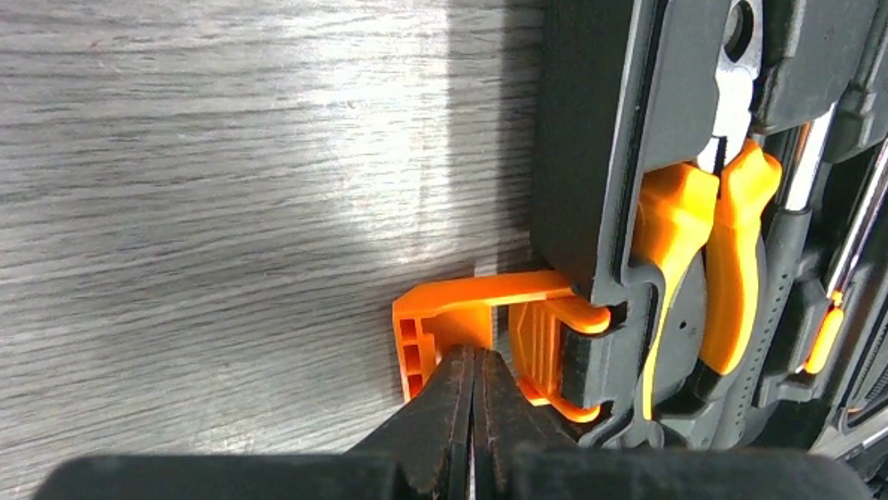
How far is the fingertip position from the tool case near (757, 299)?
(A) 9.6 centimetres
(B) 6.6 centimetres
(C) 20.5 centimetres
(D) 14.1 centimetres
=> A
